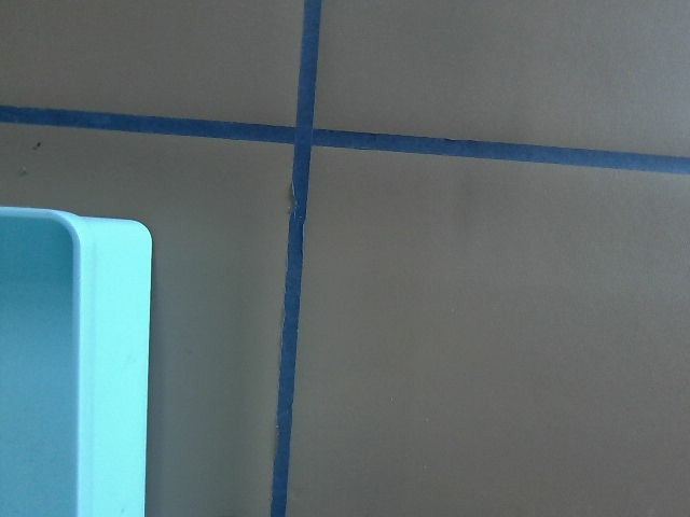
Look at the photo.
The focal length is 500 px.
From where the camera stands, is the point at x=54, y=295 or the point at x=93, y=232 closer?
The point at x=93, y=232
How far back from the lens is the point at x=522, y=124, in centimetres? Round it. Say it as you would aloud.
Thirty centimetres
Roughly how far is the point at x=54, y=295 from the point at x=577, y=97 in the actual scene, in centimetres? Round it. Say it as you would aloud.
Thirty-four centimetres
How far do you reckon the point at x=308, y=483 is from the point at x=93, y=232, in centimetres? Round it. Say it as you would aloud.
Twenty-one centimetres
